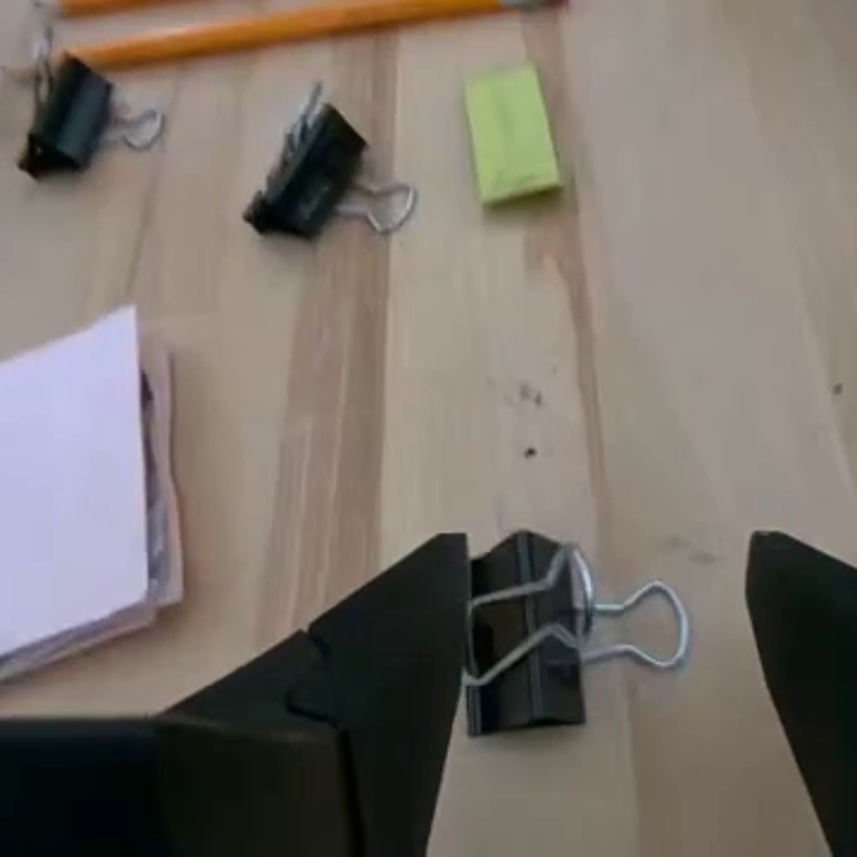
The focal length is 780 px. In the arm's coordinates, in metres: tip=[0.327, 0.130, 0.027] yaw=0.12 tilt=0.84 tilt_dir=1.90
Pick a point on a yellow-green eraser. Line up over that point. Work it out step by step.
Yellow-green eraser: at (515, 165)
Spot straight below the gripper: (638, 623)
Error right in the image ≈ -0.022 m
Error up in the image ≈ 0.110 m
Image right, in the arm's axes = (cos(yaw), sin(yaw)) = (cos(0.12), sin(0.12)) = (0.993, 0.120)
Image up, in the arm's axes = (-sin(yaw), cos(yaw)) = (-0.120, 0.993)
Move = error right × image right + error up × image up = -0.022 × (0.993, 0.120) + 0.110 × (-0.120, 0.993) = (-0.035, 0.107) m
New position = tip + move = (0.327, 0.130) + (-0.035, 0.107) = (0.292, 0.237) m
Distance to move = √((-0.035)² + 0.107²) = 0.113 m
Lined up before moving (within 0.02 m)? 0.113 ≥ 0.02, so no
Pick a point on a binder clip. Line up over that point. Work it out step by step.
Binder clip: at (532, 608)
Spot straight below the gripper: (638, 623)
Error right in the image ≈ -0.019 m
Error up in the image ≈ 0.003 m
Image right, in the arm's axes = (cos(yaw), sin(yaw)) = (cos(0.12), sin(0.12)) = (0.993, 0.120)
Image up, in the arm's axes = (-sin(yaw), cos(yaw)) = (-0.120, 0.993)
Move = error right × image right + error up × image up = -0.019 × (0.993, 0.120) + 0.003 × (-0.120, 0.993) = (-0.019, 0.001) m
New position = tip + move = (0.327, 0.130) + (-0.019, 0.001) = (0.308, 0.131) m
Distance to move = √((-0.019)² + 0.001²) = 0.019 m
Lined up before moving (within 0.02 m)? 0.019 < 0.02, so yes
